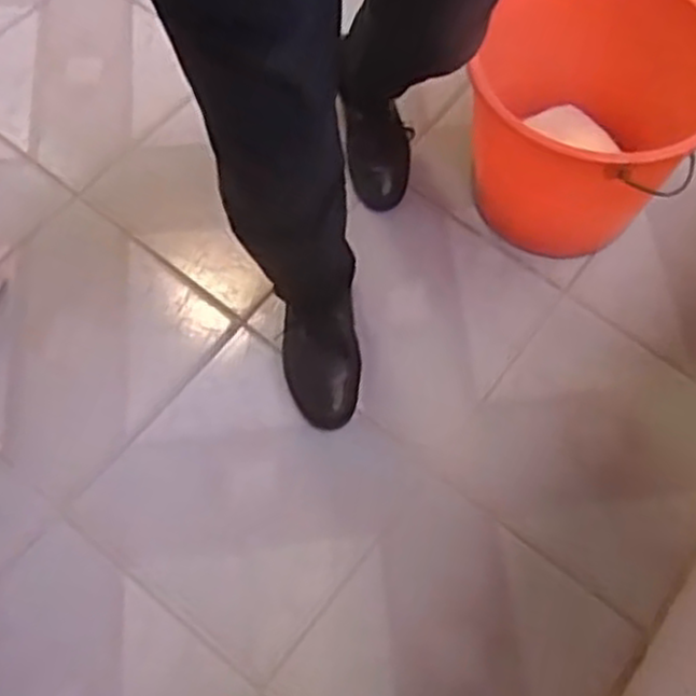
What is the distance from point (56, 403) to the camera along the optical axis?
1108 millimetres

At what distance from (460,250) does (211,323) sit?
0.36 meters

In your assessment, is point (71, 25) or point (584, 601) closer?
point (584, 601)

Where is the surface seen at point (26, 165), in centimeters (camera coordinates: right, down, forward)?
(-46.6, -26.7, 125.6)

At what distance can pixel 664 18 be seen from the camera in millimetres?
1054

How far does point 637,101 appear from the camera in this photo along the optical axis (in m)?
1.11

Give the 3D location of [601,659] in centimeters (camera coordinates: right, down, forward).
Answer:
(28.4, 34.7, 96.3)

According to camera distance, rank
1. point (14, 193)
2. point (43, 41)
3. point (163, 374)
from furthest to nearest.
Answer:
point (43, 41), point (14, 193), point (163, 374)

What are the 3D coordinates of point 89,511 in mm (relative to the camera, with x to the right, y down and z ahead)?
(-303, 191, 1053)

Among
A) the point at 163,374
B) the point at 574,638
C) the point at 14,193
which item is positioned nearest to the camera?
the point at 574,638

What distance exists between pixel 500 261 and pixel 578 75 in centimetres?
29.2

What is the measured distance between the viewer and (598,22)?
1138mm

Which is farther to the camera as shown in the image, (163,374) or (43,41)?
(43,41)

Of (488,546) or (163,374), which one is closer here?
(488,546)

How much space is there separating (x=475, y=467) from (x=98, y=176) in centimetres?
69.0

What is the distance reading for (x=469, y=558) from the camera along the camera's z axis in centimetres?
100.7

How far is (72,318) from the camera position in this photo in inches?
45.59

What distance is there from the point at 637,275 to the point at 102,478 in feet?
2.46

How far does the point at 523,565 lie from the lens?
999 millimetres

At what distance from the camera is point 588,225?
1121mm

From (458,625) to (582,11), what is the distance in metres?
0.83

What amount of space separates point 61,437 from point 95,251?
27.2cm

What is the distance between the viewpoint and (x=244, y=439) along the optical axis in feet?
3.56
